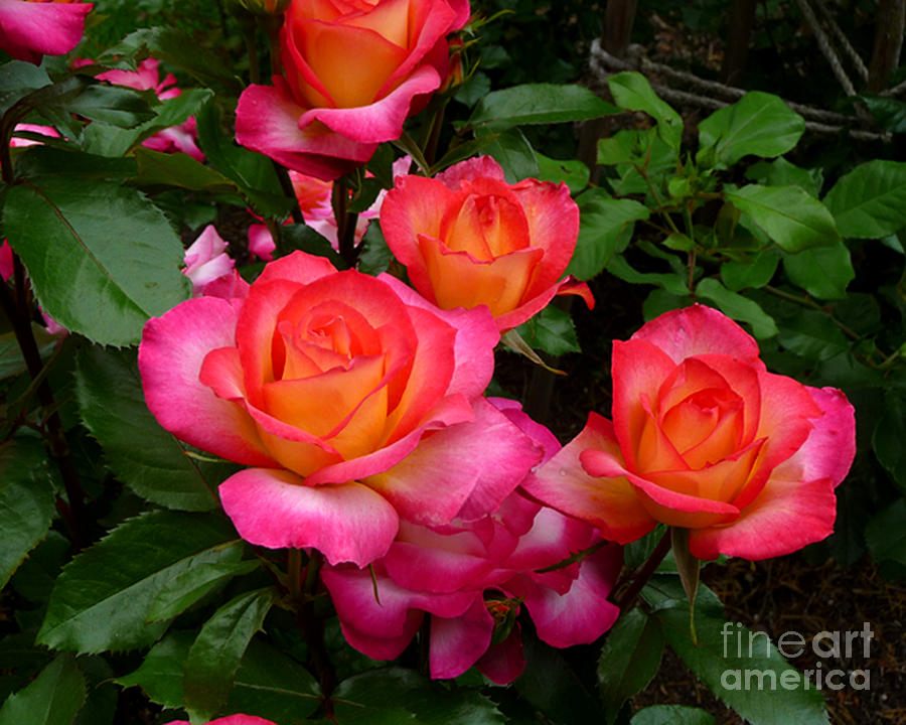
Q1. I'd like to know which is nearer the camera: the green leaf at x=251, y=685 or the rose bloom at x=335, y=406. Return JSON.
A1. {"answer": "rose bloom"}

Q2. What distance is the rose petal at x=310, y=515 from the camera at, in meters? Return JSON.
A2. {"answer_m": 0.36}

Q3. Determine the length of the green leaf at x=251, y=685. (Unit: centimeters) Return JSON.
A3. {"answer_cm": 7}

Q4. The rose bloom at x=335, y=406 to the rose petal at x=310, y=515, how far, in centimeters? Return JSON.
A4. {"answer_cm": 3}

